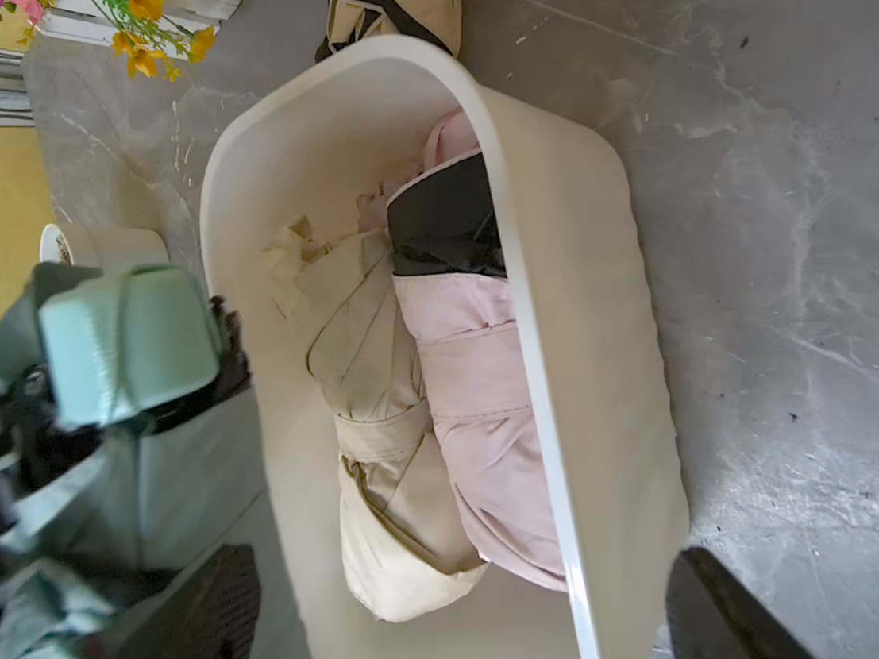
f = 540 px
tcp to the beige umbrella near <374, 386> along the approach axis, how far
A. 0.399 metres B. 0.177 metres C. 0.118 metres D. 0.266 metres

C

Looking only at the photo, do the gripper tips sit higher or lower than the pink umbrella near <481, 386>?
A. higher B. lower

B

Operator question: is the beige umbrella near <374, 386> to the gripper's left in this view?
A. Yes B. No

A

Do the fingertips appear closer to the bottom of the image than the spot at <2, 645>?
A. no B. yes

A

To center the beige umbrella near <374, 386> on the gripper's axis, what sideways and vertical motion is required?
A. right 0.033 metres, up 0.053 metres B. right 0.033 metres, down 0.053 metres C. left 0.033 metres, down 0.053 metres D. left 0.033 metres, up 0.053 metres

C

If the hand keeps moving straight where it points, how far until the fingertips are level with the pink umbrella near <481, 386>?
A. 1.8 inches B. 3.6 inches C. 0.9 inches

B

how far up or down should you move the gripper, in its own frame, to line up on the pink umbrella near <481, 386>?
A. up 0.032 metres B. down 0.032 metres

B

